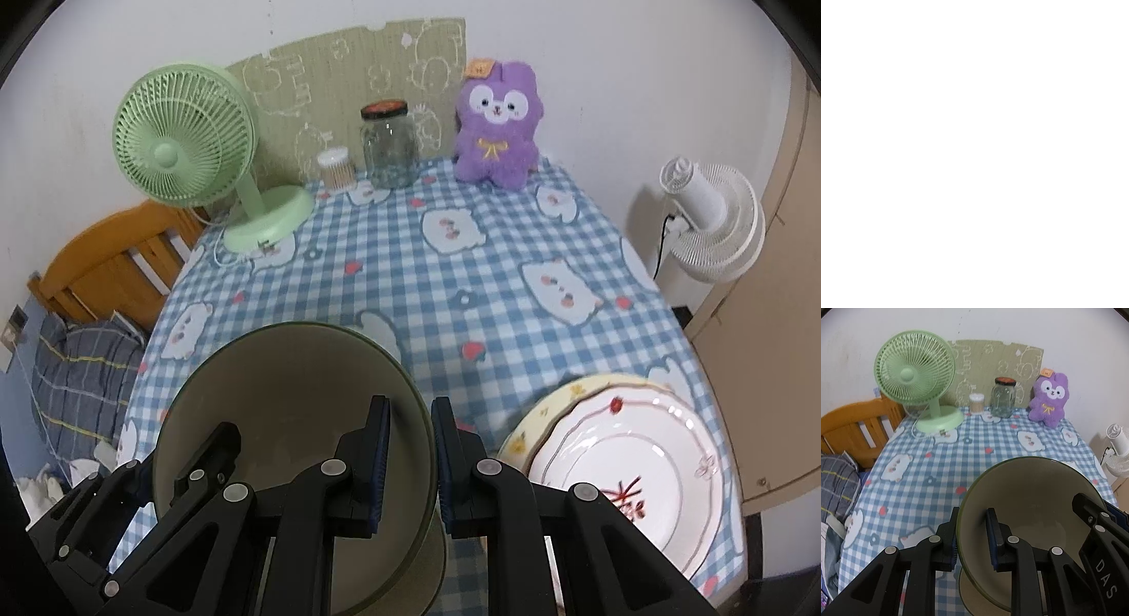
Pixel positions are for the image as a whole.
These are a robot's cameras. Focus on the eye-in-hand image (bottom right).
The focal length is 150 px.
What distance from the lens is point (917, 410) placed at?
22.23 inches

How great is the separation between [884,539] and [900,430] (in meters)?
0.367

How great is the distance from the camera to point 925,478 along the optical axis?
322 millimetres

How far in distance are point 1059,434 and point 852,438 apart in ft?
3.309

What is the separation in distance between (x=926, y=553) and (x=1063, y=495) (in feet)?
0.413

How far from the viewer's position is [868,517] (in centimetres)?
24.4

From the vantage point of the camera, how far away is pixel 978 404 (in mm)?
485

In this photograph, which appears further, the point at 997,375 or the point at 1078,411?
the point at 1078,411

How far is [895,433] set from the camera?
45.4 centimetres

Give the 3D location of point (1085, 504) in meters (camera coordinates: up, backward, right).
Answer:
(-0.034, -0.095, 0.096)

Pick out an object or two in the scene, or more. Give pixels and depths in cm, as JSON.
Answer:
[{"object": "green bowl", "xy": [1030, 497], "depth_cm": 13.2}]

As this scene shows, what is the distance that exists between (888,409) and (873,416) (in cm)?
10.6

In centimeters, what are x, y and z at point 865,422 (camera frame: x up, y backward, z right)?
(20.8, -55.1, -53.7)

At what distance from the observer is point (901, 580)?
50 millimetres

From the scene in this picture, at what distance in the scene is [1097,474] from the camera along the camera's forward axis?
12.93 inches

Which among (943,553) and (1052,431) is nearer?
(943,553)

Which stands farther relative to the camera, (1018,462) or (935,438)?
(935,438)

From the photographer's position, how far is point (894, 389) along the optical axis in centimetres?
29.2
